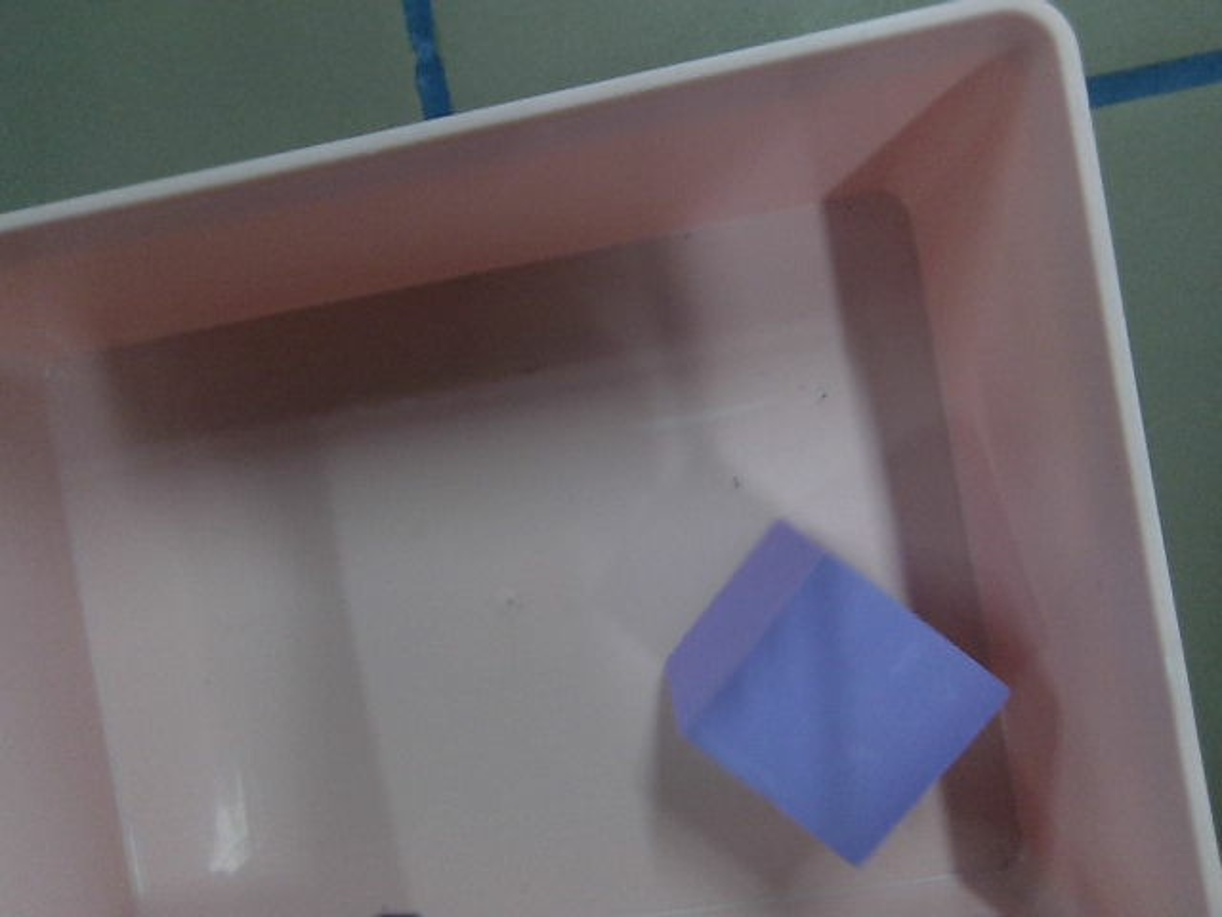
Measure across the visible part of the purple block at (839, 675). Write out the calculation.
Physical size ≈ 6.1 cm
Endpoints: (753, 787), (897, 602)
Size in pixels = √((897 - 753)² + (787 - 602)²) = 234 px
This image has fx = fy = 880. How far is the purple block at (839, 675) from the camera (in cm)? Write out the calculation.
Distance = focal length × physical size / size in pixels = 880 × 6.1 / 234 = 22.9 cm
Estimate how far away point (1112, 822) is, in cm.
21.9
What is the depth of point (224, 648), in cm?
30.8
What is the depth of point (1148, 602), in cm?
18.5
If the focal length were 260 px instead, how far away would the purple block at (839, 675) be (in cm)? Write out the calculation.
Distance = focal length × physical size / size in pixels = 260 × 6.1 / 234 = 6.8 cm
